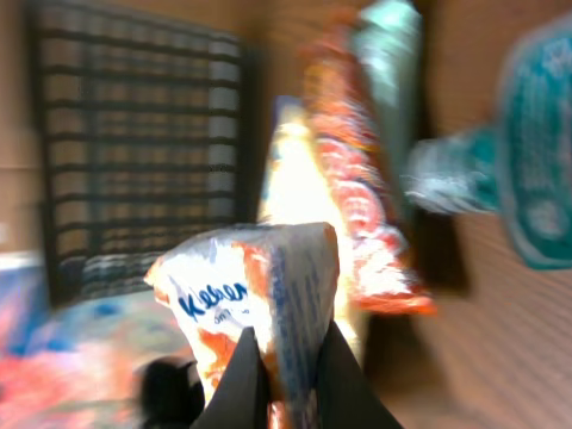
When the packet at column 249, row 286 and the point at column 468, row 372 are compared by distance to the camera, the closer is the packet at column 249, row 286.
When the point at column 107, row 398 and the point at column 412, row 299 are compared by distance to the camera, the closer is the point at column 412, row 299.
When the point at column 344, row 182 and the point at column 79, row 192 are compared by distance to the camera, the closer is the point at column 344, row 182.
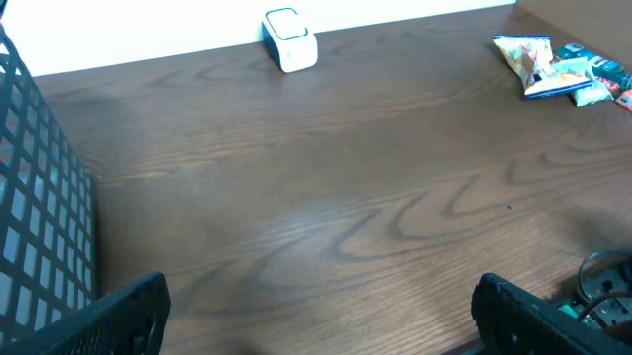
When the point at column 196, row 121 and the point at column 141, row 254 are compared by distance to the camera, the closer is the point at column 141, row 254.
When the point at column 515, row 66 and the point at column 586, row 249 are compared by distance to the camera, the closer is the point at column 586, row 249.
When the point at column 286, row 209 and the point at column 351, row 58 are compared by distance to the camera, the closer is the point at column 286, row 209.
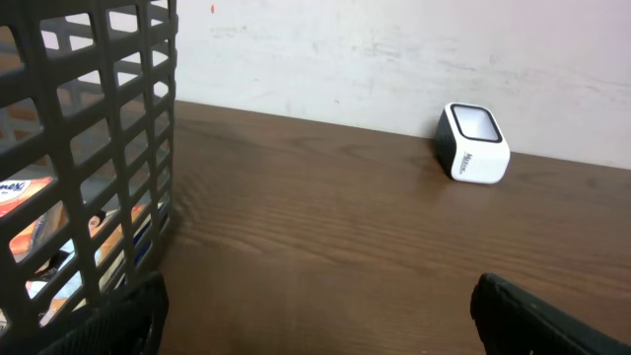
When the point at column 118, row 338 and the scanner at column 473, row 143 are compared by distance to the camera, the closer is the point at column 118, row 338.
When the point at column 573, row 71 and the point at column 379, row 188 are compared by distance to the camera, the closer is the point at column 379, row 188.
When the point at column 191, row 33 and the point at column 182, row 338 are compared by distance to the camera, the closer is the point at column 182, row 338.
